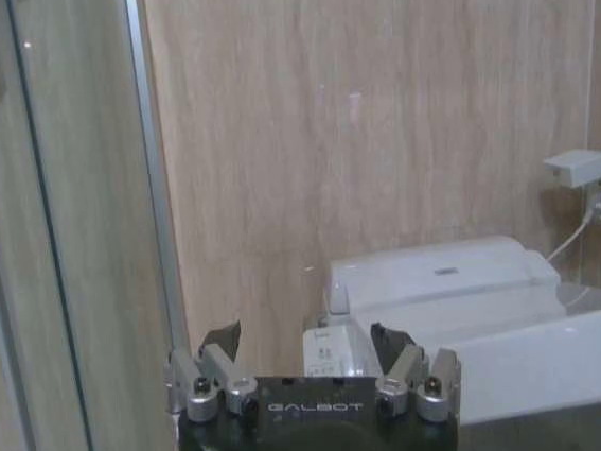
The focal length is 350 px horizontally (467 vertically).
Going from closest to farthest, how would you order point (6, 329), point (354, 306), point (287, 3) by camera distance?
point (6, 329) → point (354, 306) → point (287, 3)

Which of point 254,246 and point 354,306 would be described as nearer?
point 354,306

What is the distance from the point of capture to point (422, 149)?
87.0 centimetres

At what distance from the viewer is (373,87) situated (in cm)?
84.2

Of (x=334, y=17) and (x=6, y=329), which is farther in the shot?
(x=334, y=17)

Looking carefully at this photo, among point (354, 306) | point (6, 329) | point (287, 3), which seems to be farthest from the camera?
point (287, 3)

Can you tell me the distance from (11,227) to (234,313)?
607 millimetres

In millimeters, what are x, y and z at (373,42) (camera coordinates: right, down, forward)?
(174, -327, 828)

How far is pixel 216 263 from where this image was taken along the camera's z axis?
2.974ft

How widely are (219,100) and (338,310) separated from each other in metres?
0.47

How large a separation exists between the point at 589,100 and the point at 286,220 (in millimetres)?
826

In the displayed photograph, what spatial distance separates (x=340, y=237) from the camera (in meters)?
0.90

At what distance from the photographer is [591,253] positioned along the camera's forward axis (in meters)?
0.91

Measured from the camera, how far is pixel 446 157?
2.874ft

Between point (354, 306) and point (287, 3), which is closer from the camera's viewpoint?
point (354, 306)

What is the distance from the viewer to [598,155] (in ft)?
2.43

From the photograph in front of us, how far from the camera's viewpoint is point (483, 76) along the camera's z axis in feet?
2.86

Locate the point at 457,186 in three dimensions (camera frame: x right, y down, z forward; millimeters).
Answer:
(401, -75, 889)

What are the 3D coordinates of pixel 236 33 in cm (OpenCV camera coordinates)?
(-15.2, -34.3, 82.0)

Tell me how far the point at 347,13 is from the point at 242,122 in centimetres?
31.8

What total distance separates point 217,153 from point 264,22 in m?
0.26

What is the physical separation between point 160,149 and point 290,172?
0.32 metres

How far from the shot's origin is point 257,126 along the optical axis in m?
0.84
